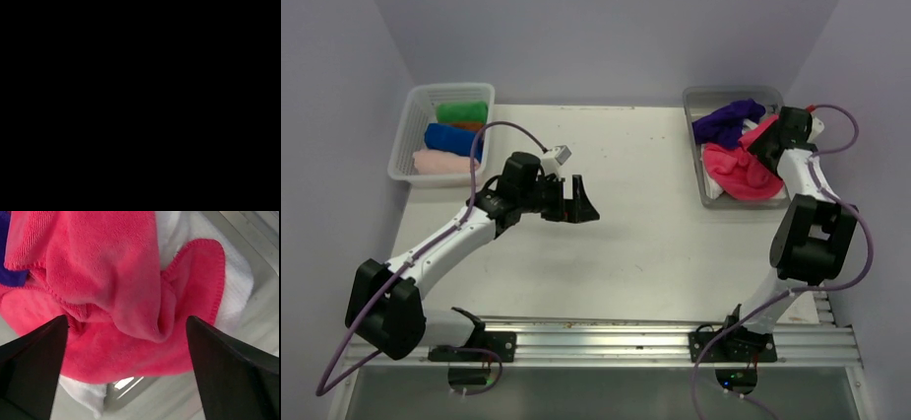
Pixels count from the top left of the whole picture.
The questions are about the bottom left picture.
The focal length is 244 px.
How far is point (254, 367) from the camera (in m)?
0.071
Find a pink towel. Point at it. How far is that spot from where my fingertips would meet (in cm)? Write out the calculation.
Where the fingertips would meet: pixel (126, 321), depth: about 14.9 cm
Pink towel: pixel (106, 264), depth: about 16.0 cm
Ahead = object depth - fingertip depth = 16.0 - 14.9 = 1.1 cm
Right of the fingertips: about -1.3 cm
Down from the fingertips: about -3.6 cm
Total distance = sqrt(ahead^2 + right^2 + down^2) = sqrt(1.1^2 + (-1.3)^2 + (-3.6)^2) = 4.0 cm
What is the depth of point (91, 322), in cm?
24.6
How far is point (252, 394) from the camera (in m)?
0.071
